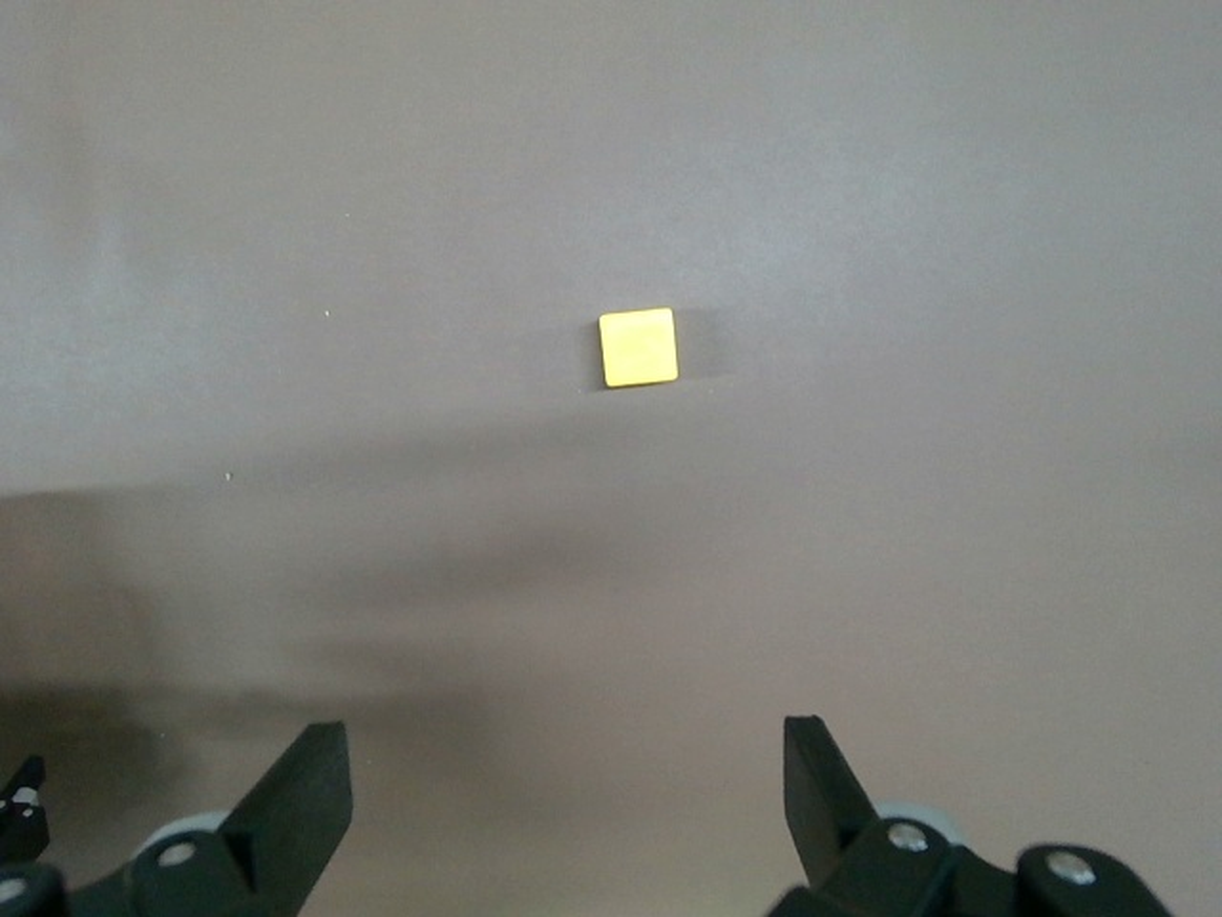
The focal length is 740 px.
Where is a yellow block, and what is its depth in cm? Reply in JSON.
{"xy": [638, 339], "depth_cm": 51.5}
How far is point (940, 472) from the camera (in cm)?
56.3
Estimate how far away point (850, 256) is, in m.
0.536
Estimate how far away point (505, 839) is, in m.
0.630
